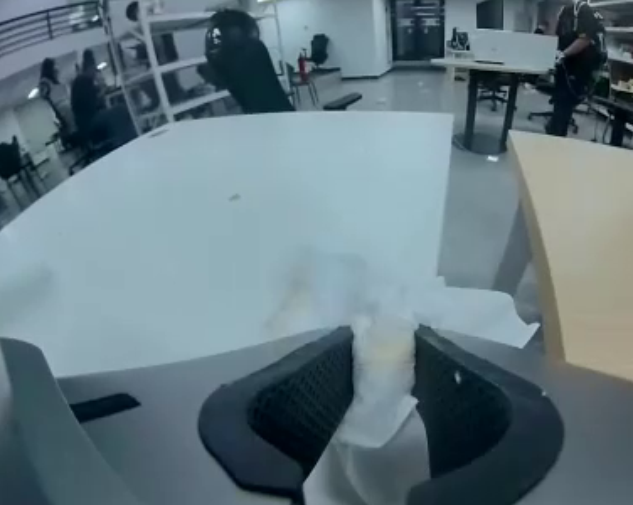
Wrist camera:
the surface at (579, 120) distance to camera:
185 centimetres
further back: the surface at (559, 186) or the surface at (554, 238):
the surface at (559, 186)
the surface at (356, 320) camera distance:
13 centimetres
